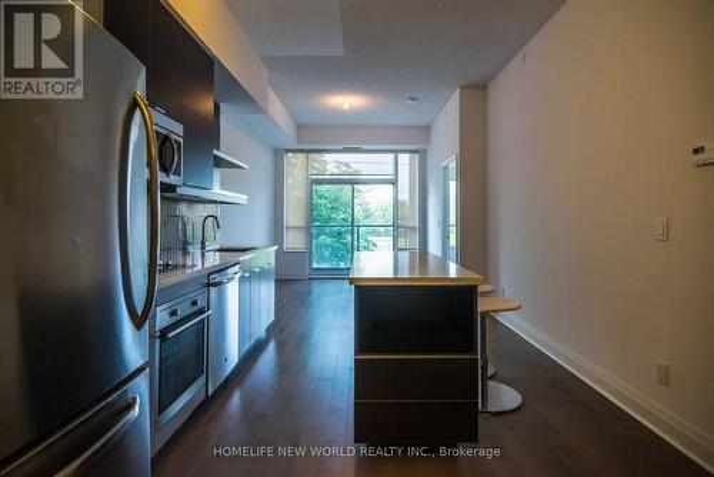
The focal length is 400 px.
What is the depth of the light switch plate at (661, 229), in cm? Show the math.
Edges: (662, 217), (662, 241)
Physical size: about 13.8 cm
Apparent size = 241 - 217 = 24 px
Distance = focal length * physical size / apparent size = 400 * 13.8 / 24 = 230.0 cm
